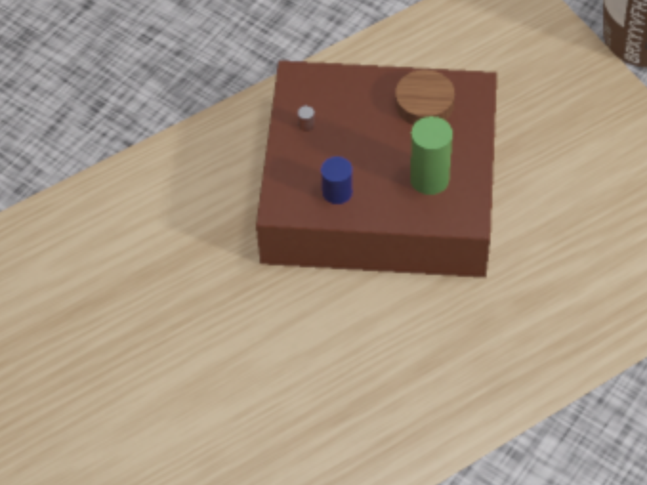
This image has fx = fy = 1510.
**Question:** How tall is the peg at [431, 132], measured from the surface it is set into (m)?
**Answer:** 0.03 metres

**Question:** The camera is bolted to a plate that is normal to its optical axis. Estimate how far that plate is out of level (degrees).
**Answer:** 34°

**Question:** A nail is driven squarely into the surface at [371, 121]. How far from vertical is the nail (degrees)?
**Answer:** 0°

